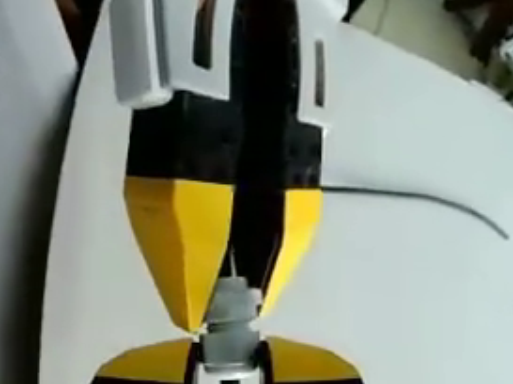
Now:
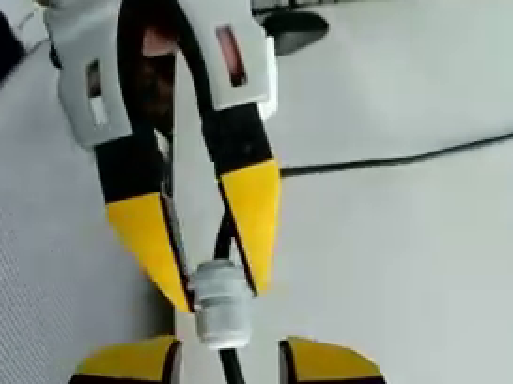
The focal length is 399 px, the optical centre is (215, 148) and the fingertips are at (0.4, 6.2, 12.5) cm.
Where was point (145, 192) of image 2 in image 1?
[222, 182]
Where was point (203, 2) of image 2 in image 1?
[313, 5]
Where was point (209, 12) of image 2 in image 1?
[315, 19]
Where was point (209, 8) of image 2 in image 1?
[316, 15]
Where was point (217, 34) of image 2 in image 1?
[315, 45]
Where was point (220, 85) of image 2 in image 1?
[307, 98]
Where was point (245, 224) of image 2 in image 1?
[285, 251]
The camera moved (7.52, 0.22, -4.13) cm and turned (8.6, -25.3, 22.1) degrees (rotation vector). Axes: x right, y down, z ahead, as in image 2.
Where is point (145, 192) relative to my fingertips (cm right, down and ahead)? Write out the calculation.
Match in image 1: (222, 182)
Lens distortion: small
Corrected for the turn = (222, 182) rotated by (-8.6, 25.3, -22.1) degrees = (438, 208)
Disparity in x = 438 - 145 = 293 px
Pixels from centre = 438 - 215 = 223 px
Depth = (focal length * move right - pixels from centre * move ahead) / disparity = (399 * 7.52 - 223 * (-4.13)) / 293 = (3000.48 - (-920.99)) / 293 = 3921.47 / 293 = 13.4 cm
Right of the camera = (x - centre x) * depth / focal length = (145 - 215) * 13.4 / 399 = -2.4 cm
Down from the camera = (y - centre y) * depth / focal length = (192 - 148) * 13.4 / 399 = 1.5 cm
Offset = (right, down, depth) - fingertips = (-2.4, 1.5, 13.4) - (0.4, 6.2, 12.5) = (-2.8, -4.7, 0.9) cm
Would the fingertips close on that exact spot? no
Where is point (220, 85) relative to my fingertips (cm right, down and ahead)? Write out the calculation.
Match in image 1: (307, 98)
Lens distortion: small
Corrected for the turn = (307, 98) rotated by (-8.6, 25.3, -22.1) degrees = (499, 77)
Disparity in x = 499 - 220 = 279 px
Pixels from centre = 499 - 215 = 284 px
Depth = (focal length * move right - pixels from centre * move ahead) / disparity = (399 * 7.52 - 284 * (-4.13)) / 279 = (3000.48 - (-1172.92)) / 279 = 4173.4 / 279 = 15.0 cm
Right of the camera = (x - centre x) * depth / focal length = (220 - 215) * 15.0 / 399 = 0.2 cm
Down from the camera = (y - centre y) * depth / focal length = (85 - 148) * 15.0 / 399 = -2.4 cm
Offset = (right, down, depth) - fingertips = (0.2, -2.4, 15.0) - (0.4, 6.2, 12.5) = (-0.2, -8.6, 2.5) cm
Would the fingertips close on that exact spot? no
